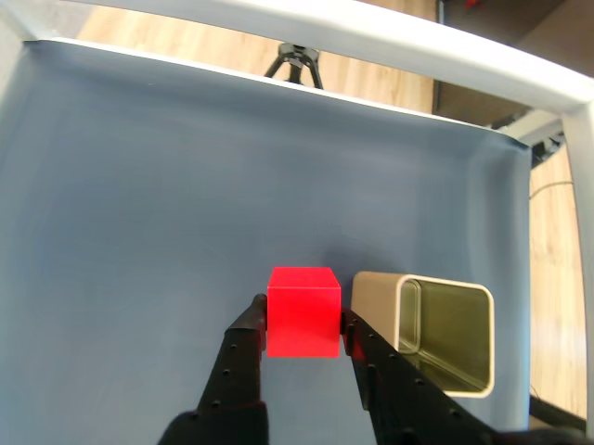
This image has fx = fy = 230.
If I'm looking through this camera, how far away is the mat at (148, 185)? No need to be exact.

The mat at (148, 185) has a depth from the camera of 215 millimetres.

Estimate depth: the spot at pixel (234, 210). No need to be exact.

From the lens, the spot at pixel (234, 210) is about 223 millimetres away.

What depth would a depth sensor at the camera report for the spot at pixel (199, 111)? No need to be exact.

From where the picture was taken, the spot at pixel (199, 111) is about 223 millimetres away.

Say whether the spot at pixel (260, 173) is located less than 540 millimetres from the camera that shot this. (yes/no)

Yes

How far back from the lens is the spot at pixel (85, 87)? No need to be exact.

The z-distance from the camera to the spot at pixel (85, 87) is 212 millimetres.

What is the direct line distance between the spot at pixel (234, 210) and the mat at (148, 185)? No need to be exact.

The estimated distance from the mat at (148, 185) to the spot at pixel (234, 210) is 82 millimetres.

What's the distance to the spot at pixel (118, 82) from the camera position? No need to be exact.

The camera's distance to the spot at pixel (118, 82) comes out to 216 millimetres.

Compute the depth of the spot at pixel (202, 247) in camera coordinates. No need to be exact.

The camera's distance to the spot at pixel (202, 247) comes out to 218 millimetres.

